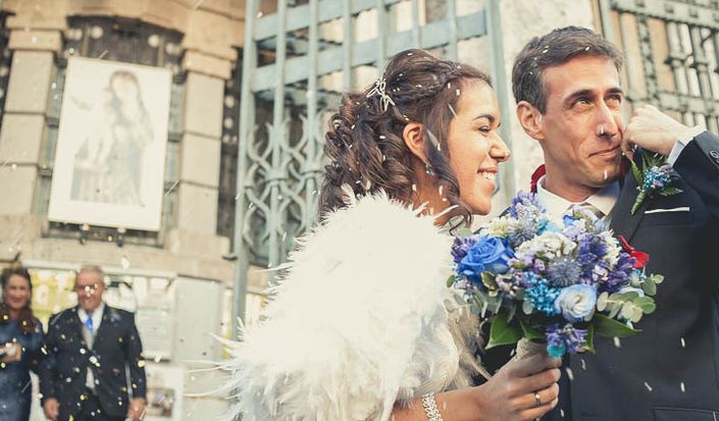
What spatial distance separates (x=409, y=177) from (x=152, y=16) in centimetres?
839

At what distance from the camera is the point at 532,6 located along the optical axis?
215 inches

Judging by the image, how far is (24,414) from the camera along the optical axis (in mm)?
6475

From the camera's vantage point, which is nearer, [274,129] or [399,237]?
[399,237]

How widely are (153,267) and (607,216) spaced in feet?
24.2

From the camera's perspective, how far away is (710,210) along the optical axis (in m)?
2.09

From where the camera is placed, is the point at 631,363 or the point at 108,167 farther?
the point at 108,167

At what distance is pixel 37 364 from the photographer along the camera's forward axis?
21.8 feet

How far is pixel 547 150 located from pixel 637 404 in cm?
93

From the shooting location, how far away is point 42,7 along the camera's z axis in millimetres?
9772

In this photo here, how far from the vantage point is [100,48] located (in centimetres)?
1000

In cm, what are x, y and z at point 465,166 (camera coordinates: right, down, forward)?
(30, -13, 236)

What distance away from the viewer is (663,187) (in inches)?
86.9

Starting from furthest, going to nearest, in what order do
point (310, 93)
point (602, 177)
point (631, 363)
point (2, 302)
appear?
point (2, 302) > point (310, 93) > point (602, 177) > point (631, 363)

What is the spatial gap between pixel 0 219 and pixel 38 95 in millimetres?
1504

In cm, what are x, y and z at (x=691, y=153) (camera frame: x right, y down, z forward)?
(88, -15, 214)

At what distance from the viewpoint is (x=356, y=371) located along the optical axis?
186cm

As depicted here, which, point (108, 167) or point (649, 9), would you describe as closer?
point (649, 9)

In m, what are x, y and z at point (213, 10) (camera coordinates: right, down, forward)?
(-1.83, -2.51, 10.46)

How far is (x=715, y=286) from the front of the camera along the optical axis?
85.6 inches

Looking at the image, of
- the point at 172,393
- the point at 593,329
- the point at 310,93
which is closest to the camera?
the point at 593,329

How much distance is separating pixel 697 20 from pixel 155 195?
5.93 m

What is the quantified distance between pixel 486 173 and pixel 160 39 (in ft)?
28.4
